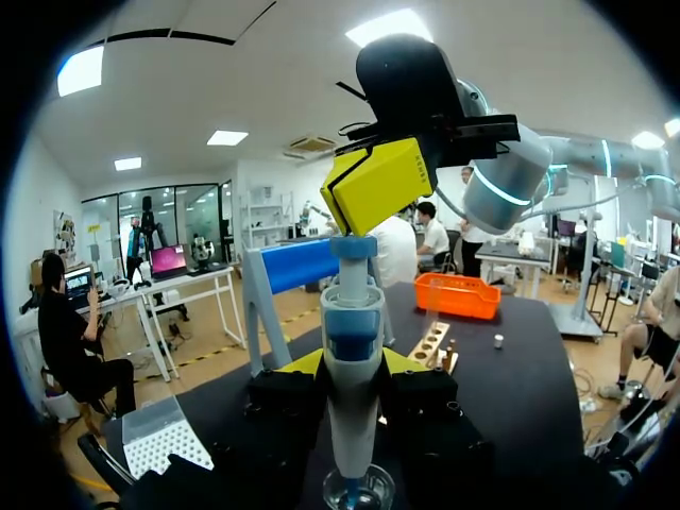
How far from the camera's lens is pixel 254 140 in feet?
11.021

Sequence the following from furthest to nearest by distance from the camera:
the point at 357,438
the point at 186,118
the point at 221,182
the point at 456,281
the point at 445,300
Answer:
the point at 221,182, the point at 186,118, the point at 456,281, the point at 445,300, the point at 357,438

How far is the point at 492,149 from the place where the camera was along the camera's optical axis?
120 millimetres

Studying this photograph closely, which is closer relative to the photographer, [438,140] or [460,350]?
[438,140]

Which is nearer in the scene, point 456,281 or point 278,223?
point 456,281

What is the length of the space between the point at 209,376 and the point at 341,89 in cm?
316.5

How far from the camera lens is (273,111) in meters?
2.392

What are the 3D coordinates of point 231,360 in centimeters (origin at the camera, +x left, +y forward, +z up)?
(101.0, 158.8, -79.7)

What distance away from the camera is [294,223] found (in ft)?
17.167

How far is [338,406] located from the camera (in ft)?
0.325

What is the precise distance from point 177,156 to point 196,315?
313.1cm

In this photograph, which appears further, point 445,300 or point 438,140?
point 445,300

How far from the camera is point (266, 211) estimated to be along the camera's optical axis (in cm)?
470.1

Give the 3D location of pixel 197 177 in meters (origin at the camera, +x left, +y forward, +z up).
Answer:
(3.860, 4.375, 2.212)

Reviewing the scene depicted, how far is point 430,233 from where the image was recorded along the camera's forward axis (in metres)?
2.727

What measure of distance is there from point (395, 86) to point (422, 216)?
2833mm

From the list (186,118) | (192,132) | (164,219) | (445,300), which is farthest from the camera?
(164,219)

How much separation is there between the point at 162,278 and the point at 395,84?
6.522 feet

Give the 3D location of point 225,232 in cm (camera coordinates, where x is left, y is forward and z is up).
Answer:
(328.8, 523.3, 89.2)

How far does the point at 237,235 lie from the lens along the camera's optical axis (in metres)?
4.574

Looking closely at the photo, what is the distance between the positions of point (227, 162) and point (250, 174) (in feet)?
2.231

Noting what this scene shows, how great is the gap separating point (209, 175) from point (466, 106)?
6.241 meters

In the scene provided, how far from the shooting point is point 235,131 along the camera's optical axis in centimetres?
272.3
